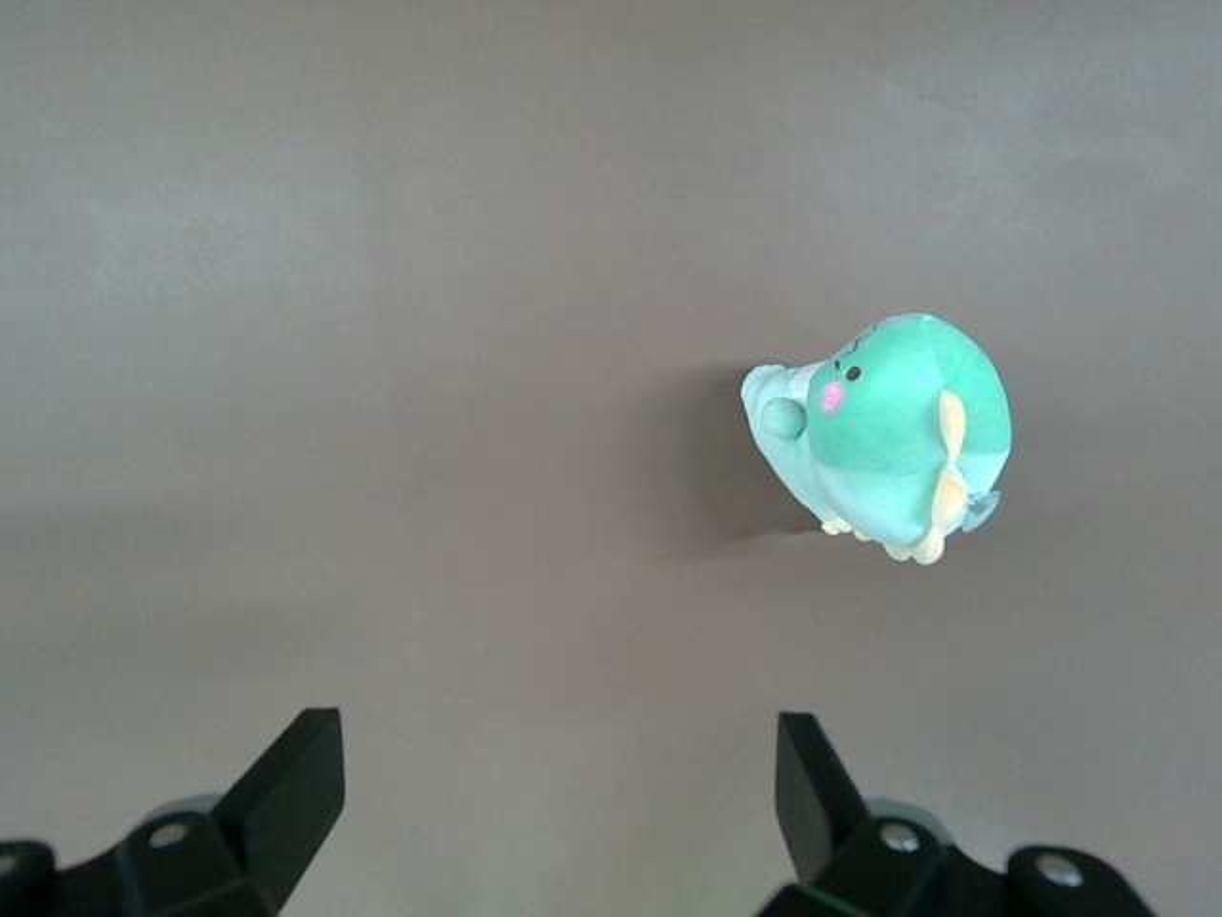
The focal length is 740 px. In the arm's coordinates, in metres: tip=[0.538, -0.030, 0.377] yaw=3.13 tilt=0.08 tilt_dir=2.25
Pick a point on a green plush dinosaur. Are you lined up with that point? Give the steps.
Green plush dinosaur: at (888, 432)
Spot straight below the gripper: (568, 450)
Error right in the picture ≈ 0.163 m
Error up in the picture ≈ 0.035 m
Picture right, in the arm's axes = (cos(yaw), sin(yaw)) = (cos(3.13), sin(3.13)) = (-1.000, 0.012)
Picture up, in the arm's axes = (-sin(yaw), cos(yaw)) = (-0.012, -1.000)
Move = error right × picture right + error up × picture up = 0.163 × (-1.000, 0.012) + 0.035 × (-0.012, -1.000) = (-0.163, -0.033) m
Target = tip + move = (0.538, -0.030) + (-0.163, -0.033) = (0.375, -0.063) m
Length of the move = √((-0.163)² + (-0.033)²) = 0.166 m
Lined up (within 0.02 m)? 0.166 ≥ 0.02, so no
